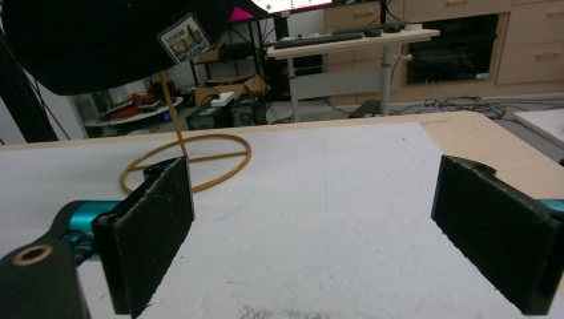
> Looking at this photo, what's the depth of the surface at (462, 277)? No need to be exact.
17 centimeters
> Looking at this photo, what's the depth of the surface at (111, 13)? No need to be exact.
22 centimeters
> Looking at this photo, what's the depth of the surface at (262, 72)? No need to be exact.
286 centimeters
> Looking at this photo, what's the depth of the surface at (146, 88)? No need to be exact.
304 centimeters
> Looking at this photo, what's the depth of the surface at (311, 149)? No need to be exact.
35 centimeters
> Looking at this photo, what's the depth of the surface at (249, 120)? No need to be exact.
176 centimeters
